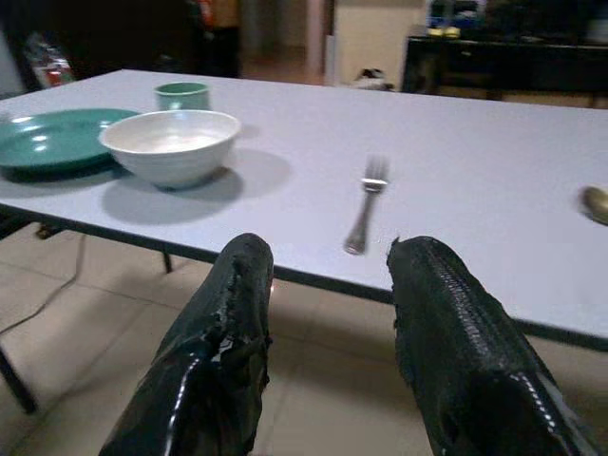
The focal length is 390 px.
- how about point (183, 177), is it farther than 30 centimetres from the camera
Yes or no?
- Yes.
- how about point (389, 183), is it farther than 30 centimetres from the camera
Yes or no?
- Yes.
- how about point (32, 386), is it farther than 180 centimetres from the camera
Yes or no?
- No.
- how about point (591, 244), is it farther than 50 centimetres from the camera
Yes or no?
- No.
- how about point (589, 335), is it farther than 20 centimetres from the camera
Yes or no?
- Yes.
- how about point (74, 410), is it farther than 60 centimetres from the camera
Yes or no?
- Yes.
